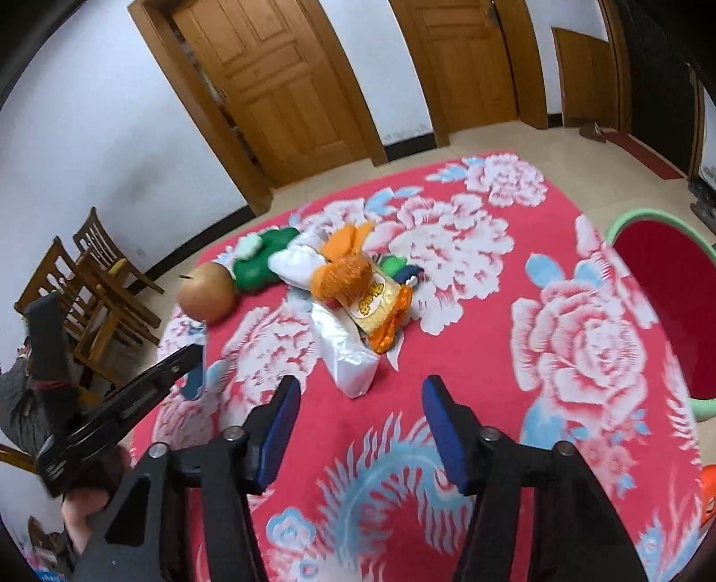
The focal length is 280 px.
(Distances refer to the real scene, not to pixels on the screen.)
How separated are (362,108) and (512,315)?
5.475 feet

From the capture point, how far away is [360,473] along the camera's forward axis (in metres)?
0.15

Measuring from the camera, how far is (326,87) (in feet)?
4.32

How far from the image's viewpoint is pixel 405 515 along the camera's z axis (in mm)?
125

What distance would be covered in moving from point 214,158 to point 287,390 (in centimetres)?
186.7

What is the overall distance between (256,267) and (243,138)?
2.00 metres

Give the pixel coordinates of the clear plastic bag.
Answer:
(345, 353)

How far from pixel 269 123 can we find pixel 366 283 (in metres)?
1.98

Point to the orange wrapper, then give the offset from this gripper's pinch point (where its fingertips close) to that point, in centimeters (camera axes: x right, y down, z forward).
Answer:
(362, 286), offset (0.1, -5.3, 6.1)

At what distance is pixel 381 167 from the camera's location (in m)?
1.61

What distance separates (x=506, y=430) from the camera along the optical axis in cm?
13.4

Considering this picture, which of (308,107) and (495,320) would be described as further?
(308,107)

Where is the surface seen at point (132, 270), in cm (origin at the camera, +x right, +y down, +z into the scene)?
(-161.7, -29.0, 144.9)

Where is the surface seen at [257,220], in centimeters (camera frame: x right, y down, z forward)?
(-70.4, -62.7, 174.6)

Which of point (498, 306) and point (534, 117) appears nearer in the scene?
point (498, 306)

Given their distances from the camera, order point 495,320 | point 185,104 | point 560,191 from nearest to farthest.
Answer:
point 495,320 → point 560,191 → point 185,104

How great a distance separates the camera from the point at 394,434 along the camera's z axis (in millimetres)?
158

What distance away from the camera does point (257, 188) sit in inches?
67.16

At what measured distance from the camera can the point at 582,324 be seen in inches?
5.83

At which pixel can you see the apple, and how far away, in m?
(205, 290), 0.254 m
